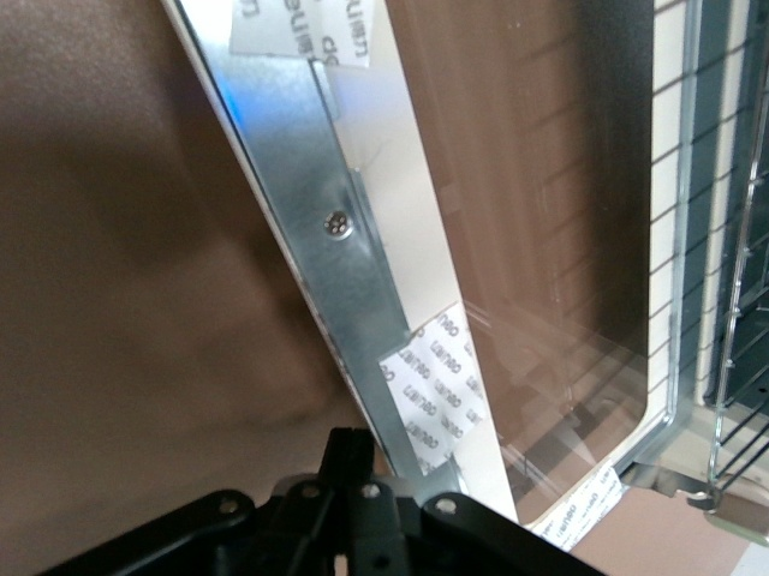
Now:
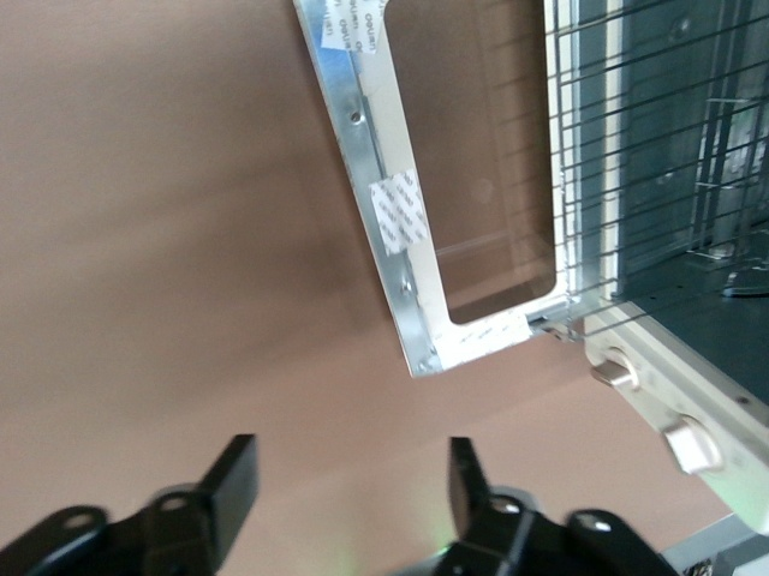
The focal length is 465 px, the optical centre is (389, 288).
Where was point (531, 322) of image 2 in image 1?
[622, 474]
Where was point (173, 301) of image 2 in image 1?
out of view
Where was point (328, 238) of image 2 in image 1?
[285, 453]
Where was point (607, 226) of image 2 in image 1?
[708, 310]
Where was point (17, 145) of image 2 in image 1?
out of view
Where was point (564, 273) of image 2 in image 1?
[656, 390]
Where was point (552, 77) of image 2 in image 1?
[664, 92]
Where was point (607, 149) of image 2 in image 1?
[719, 199]
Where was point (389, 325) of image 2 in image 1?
hidden
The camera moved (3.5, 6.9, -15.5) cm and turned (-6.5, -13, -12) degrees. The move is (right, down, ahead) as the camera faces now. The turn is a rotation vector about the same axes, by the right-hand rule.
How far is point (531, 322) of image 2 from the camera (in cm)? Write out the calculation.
Match in image 1: (622, 474)
Lens distortion: small
Corrected for the turn = (622, 474) rotated by (6.5, 13, 12) degrees = (711, 496)
Disparity in x = 711 - 531 = 180 px
Pixels from centre = 711 - 389 = 322 px
Depth = (focal length * move right - pixels from centre * move ahead) / disparity = (465 * 3.5 - 322 * (-15.5)) / 180 = (1627.5 - (-4991)) / 180 = 6618.5 / 180 = 36.8 cm
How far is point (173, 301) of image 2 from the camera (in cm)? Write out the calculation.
Match in image 1: out of view, so can't triangulate
Estimated depth: about 31.7 cm
